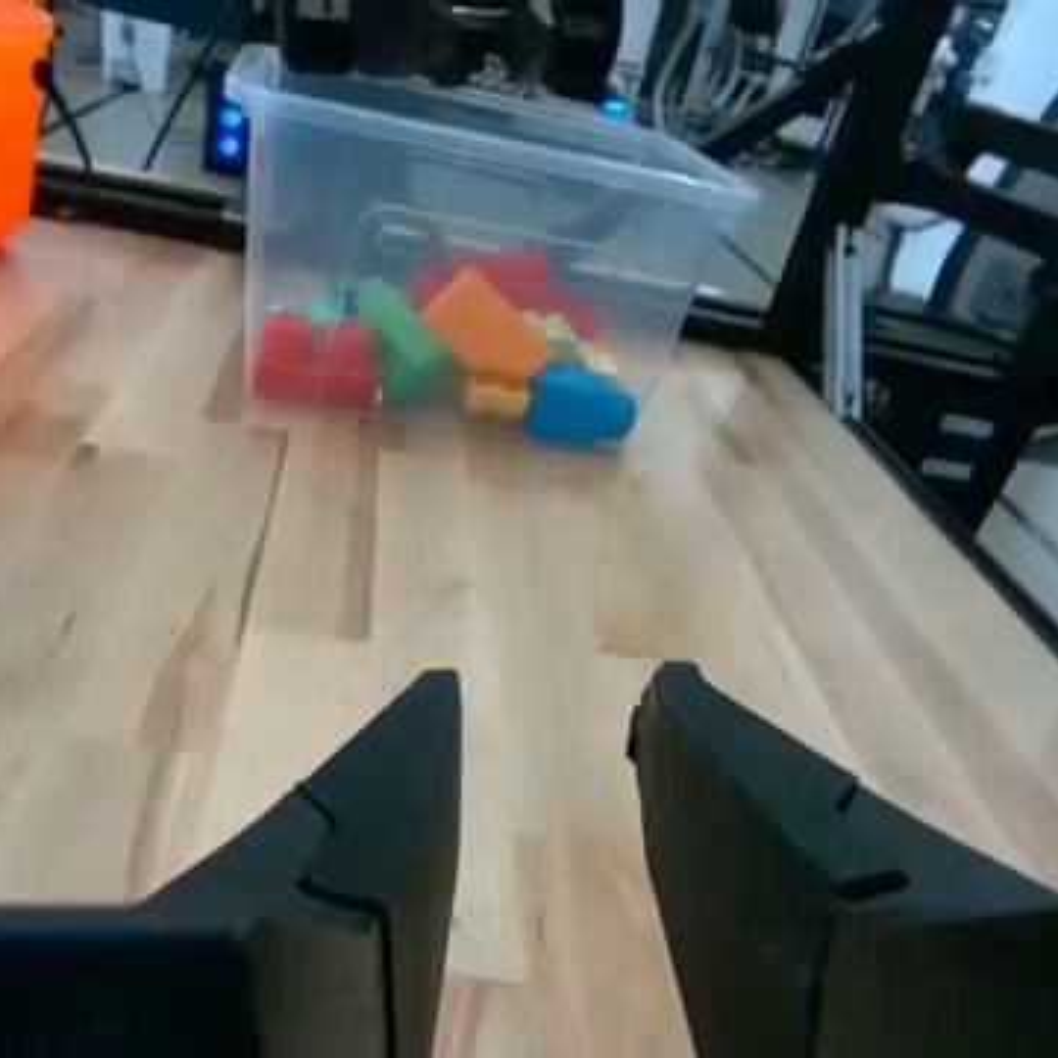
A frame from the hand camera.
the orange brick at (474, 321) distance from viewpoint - 47.4 cm
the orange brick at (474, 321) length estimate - 6.5 cm
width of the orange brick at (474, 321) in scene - 3.8 cm
